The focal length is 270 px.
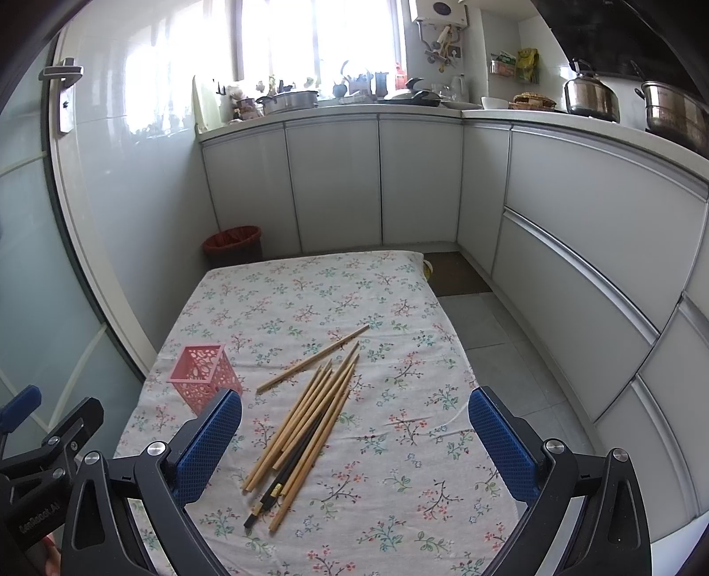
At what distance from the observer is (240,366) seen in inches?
17.79

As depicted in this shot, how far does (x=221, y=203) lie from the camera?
110.0 cm

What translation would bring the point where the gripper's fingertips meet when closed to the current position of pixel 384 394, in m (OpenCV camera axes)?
(0.041, 0.088, 0.265)

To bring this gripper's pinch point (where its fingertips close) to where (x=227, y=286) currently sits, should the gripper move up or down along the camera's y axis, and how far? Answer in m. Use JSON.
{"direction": "up", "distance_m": 0.100}

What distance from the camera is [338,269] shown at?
27.08 inches

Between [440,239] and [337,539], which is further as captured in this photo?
[440,239]

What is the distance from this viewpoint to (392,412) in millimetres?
365

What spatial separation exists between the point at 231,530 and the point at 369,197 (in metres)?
1.247

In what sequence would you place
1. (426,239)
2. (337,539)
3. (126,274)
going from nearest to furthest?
1. (337,539)
2. (126,274)
3. (426,239)

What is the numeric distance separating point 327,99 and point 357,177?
739 millimetres

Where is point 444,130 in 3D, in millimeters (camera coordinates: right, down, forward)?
(399, -818, 986)

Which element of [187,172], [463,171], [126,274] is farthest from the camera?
[463,171]

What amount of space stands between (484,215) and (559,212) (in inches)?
18.00

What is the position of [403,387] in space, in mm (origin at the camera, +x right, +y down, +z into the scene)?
(71, 116, 402)

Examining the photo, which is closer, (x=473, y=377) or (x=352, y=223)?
(x=473, y=377)

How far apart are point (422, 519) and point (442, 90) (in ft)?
5.896

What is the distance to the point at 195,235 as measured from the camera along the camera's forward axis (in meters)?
0.946

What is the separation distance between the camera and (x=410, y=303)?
56.7 cm

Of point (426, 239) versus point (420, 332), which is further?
point (426, 239)

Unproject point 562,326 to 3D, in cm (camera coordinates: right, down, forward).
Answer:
(60.6, 4.5, 63.4)

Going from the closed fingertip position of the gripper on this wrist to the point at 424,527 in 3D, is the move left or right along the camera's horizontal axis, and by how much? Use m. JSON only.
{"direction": "right", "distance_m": 0.076}

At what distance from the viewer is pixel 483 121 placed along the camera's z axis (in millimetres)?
808

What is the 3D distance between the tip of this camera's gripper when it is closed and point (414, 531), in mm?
241

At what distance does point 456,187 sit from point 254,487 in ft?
4.449

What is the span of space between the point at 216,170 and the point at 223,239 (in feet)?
1.090

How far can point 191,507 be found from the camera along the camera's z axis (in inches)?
9.44

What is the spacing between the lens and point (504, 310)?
40.16 inches
